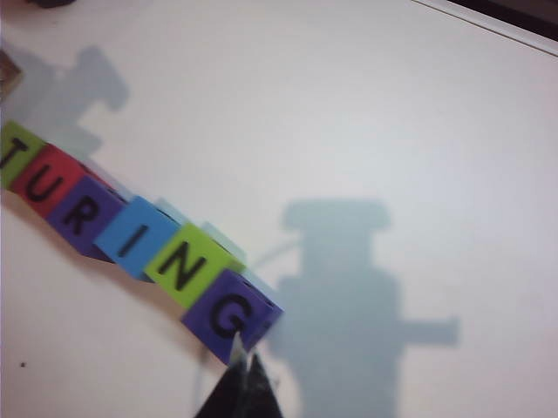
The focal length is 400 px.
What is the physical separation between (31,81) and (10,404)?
12.90 inches

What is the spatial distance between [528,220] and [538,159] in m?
0.055

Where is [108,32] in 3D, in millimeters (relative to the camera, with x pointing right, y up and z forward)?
(-195, 194, 442)

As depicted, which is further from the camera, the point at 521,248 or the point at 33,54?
the point at 33,54

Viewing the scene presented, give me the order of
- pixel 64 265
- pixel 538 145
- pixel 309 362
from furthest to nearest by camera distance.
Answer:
pixel 64 265 > pixel 538 145 > pixel 309 362

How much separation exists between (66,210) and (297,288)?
203 millimetres

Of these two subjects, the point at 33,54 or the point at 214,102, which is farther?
the point at 33,54

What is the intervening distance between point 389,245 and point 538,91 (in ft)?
0.637

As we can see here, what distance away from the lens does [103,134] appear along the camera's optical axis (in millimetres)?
406

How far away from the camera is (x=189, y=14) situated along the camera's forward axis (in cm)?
43.3

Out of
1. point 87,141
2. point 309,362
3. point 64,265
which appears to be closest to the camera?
point 309,362

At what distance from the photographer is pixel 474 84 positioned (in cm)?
36.5

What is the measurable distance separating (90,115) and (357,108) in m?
0.274

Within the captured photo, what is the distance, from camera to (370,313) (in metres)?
0.323

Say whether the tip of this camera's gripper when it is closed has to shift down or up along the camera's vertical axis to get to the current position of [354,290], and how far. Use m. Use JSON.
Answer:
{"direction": "down", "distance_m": 0.032}

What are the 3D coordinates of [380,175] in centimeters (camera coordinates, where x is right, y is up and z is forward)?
(8.6, 2.9, 35.3)

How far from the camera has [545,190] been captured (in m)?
0.331

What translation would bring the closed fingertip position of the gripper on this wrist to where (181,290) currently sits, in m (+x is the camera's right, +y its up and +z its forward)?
(-0.068, -0.025, 0.202)

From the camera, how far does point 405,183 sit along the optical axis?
34.9cm

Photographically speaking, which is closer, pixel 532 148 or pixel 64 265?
pixel 532 148

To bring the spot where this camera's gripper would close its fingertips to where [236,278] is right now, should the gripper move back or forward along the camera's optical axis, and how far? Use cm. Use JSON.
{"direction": "forward", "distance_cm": 20.1}

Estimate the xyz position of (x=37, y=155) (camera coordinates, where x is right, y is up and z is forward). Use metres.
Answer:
(-0.216, 0.046, 0.349)

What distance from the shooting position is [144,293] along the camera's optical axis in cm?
35.3

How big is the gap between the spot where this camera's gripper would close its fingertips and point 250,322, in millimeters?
194

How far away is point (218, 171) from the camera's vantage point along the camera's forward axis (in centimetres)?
37.6

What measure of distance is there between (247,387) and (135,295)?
30.2cm

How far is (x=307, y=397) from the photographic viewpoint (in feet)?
1.024
